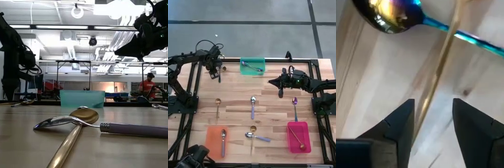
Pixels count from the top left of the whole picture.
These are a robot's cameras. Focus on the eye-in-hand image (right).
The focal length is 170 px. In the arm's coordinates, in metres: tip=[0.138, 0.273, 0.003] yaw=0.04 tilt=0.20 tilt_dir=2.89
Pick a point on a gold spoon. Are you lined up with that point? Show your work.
Gold spoon: at (446, 46)
Going straight down, the gripper lands at: (437, 100)
Gap right in the image ≈ 0.005 m
Gap up in the image ≈ 0.038 m
Image right, in the arm's axes = (cos(yaw), sin(yaw)) = (cos(0.04), sin(0.04)) = (0.999, 0.040)
Image up, in the arm's axes = (-sin(yaw), cos(yaw)) = (-0.040, 0.999)
Move = gap right × image right + gap up × image up = 0.005 × (0.999, 0.040) + 0.038 × (-0.040, 0.999) = (0.003, 0.038) m
Target = tip + move = (0.138, 0.273) + (0.003, 0.038) = (0.141, 0.311) m
Distance to move = √(0.003² + 0.038²) = 0.038 m
Lined up (within 0.02 m)? 0.038 ≥ 0.02, so no
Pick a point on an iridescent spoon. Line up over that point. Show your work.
Iridescent spoon: at (395, 8)
Going straight down, the gripper lands at: (437, 100)
Gap right in the image ≈ -0.024 m
Gap up in the image ≈ 0.060 m
Image right, in the arm's axes = (cos(yaw), sin(yaw)) = (cos(0.04), sin(0.04)) = (0.999, 0.040)
Image up, in the arm's axes = (-sin(yaw), cos(yaw)) = (-0.040, 0.999)
Move = gap right × image right + gap up × image up = -0.024 × (0.999, 0.040) + 0.060 × (-0.040, 0.999) = (-0.026, 0.059) m
Target = tip + move = (0.138, 0.273) + (-0.026, 0.059) = (0.112, 0.332) m
Distance to move = √((-0.026)² + 0.059²) = 0.064 m
Lined up before the move (within 0.02 m)? 0.064 ≥ 0.02, so no
